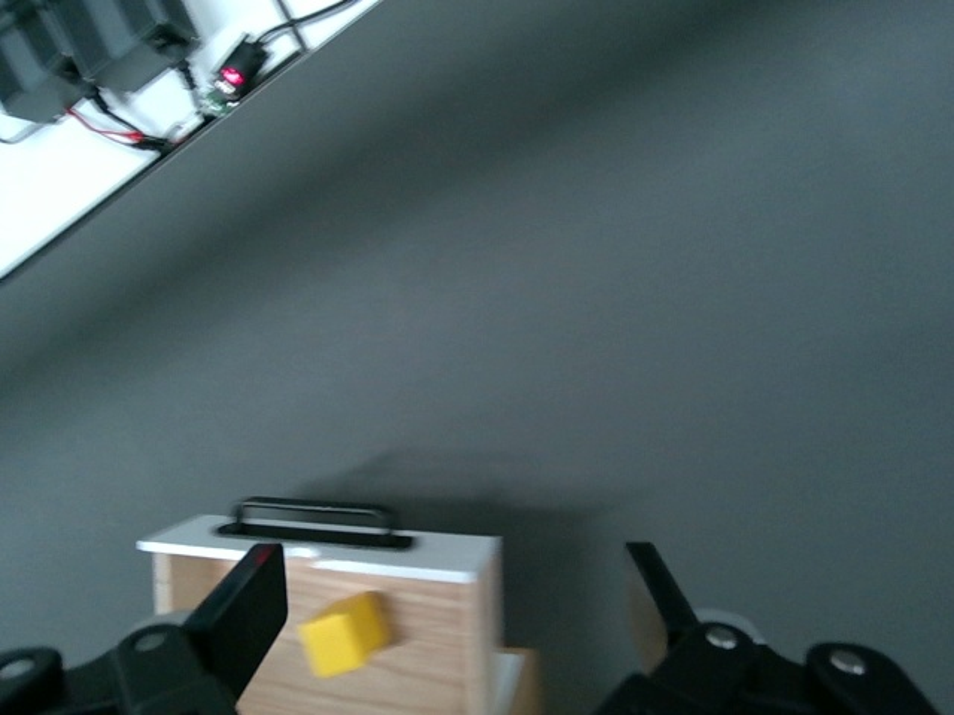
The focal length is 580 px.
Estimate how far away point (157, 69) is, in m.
0.598
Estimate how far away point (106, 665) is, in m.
0.103
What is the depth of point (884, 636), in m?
0.538
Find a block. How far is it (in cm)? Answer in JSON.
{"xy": [343, 636], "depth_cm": 51.1}
